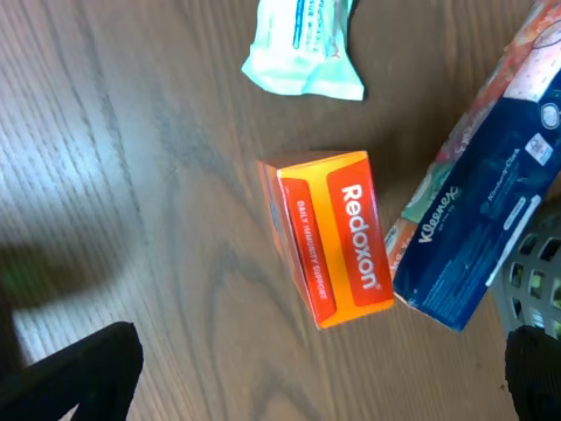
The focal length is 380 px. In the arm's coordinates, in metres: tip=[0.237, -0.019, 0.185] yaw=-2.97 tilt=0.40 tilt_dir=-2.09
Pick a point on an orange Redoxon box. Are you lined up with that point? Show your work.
Orange Redoxon box: pixel (317, 183)
Spot straight below the gripper: (252, 215)
Offset right in the image ≈ 0.013 m
Offset up in the image ≈ 0.036 m
Image right, in the arm's axes = (cos(yaw), sin(yaw)) = (cos(-2.97), sin(-2.97)) = (-0.985, -0.171)
Image up, in the arm's axes = (-sin(yaw), cos(yaw)) = (0.171, -0.985)
Move = offset right × image right + offset up × image up = 0.013 × (-0.985, -0.171) + 0.036 × (0.171, -0.985) = (-0.007, -0.038) m
Target = tip + move = (0.237, -0.019) + (-0.007, -0.038) = (0.230, -0.057) m
Distance to move = √((-0.007)² + (-0.038)²) = 0.039 m
Lined up (within 0.02 m)? 0.039 ≥ 0.02, so no
